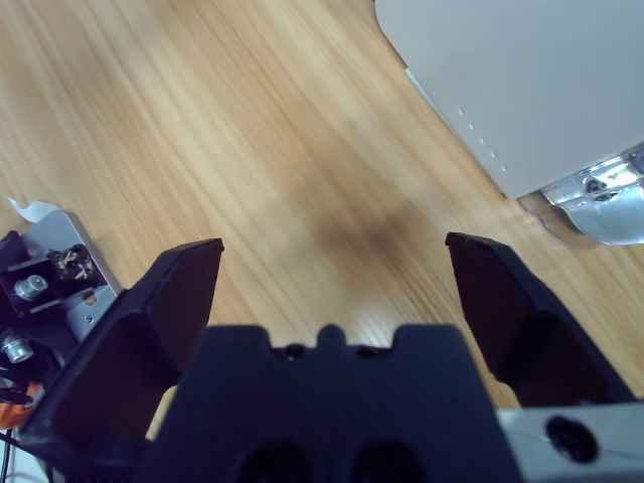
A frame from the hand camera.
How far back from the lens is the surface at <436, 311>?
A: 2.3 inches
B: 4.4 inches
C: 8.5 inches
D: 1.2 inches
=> C: 8.5 inches
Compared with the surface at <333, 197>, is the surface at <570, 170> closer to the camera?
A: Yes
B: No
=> A: Yes
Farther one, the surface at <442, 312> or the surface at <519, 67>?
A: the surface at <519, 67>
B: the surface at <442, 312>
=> B: the surface at <442, 312>
